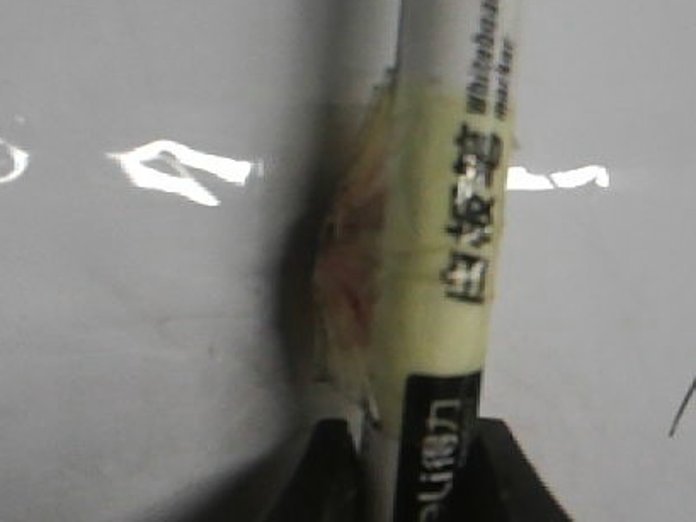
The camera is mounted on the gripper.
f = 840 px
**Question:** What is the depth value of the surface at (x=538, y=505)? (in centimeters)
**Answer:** 8.9 cm

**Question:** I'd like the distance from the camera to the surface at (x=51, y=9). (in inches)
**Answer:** 4.1 in

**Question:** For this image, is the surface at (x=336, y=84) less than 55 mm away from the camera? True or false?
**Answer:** False

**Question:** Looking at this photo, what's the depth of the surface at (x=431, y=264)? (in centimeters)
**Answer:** 8.8 cm

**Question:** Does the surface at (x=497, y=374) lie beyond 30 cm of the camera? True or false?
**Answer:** False

